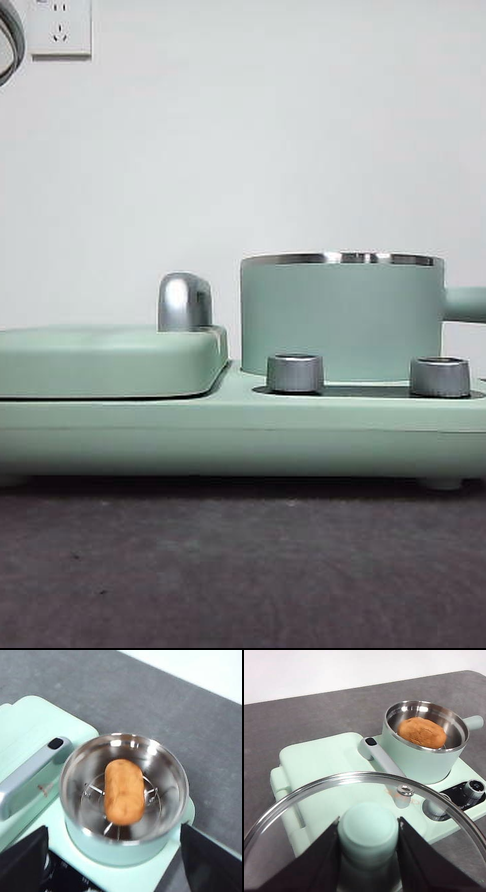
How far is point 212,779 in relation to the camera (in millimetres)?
524

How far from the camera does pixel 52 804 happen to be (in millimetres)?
410

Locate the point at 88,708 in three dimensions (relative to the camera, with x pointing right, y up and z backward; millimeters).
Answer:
(-69, 135, -609)

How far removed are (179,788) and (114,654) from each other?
51.2 cm

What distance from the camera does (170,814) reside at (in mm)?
338

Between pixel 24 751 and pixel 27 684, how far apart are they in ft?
0.94

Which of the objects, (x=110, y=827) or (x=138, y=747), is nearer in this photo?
(x=110, y=827)

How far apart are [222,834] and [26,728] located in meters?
0.36

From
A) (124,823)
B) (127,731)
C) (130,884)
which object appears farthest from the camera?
(127,731)

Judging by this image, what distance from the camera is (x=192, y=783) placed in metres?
0.52

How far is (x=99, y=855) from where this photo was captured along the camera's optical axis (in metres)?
0.34

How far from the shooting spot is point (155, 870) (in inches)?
14.50

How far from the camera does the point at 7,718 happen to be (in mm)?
457

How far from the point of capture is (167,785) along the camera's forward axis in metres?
0.36

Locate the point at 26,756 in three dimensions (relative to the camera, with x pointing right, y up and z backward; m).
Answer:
(-0.138, 0.021, -0.412)

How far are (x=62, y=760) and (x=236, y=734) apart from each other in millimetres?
378

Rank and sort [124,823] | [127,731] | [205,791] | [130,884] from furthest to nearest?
1. [127,731]
2. [205,791]
3. [130,884]
4. [124,823]

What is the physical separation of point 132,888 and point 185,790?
13.8 centimetres

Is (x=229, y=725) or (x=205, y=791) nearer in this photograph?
(x=205, y=791)

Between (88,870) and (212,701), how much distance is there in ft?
1.55

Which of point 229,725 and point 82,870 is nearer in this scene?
point 82,870

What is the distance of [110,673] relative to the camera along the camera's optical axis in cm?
68.3

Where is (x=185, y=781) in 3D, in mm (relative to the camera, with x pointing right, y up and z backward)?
(75, -12, -335)
